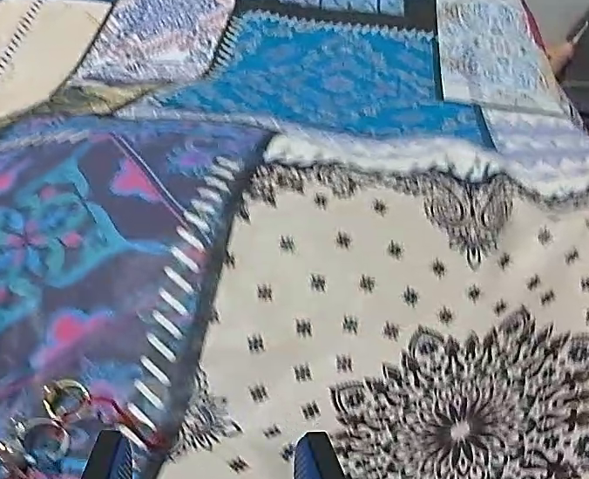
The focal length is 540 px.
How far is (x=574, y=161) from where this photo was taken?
0.29 meters

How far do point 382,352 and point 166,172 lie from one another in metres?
0.15

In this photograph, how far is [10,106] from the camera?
537 millimetres

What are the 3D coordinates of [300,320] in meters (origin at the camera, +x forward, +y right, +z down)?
(0.220, 0.002, 0.033)

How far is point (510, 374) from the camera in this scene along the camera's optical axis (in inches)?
6.60

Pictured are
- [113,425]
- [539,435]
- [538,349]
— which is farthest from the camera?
[113,425]

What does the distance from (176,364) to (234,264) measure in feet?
0.17

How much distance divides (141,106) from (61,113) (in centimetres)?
6.1

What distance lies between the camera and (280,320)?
0.723 ft

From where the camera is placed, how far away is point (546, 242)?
0.21 meters

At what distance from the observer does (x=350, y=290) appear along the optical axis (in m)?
0.22

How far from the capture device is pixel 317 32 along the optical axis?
1.870 feet

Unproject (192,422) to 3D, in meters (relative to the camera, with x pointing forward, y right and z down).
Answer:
(0.200, -0.039, 0.072)

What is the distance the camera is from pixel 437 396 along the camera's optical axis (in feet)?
0.59

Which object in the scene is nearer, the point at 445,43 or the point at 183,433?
the point at 183,433

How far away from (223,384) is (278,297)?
4.3cm

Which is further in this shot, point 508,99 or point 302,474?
point 508,99

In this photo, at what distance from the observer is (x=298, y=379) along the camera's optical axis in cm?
20.8

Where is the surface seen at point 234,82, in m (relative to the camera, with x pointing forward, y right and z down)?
(0.498, -0.053, -0.150)

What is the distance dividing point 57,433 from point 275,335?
3.87 inches

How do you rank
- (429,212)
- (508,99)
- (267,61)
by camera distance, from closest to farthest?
(429,212) < (508,99) < (267,61)

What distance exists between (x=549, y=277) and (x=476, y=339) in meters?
0.04

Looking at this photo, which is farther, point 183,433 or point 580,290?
point 183,433
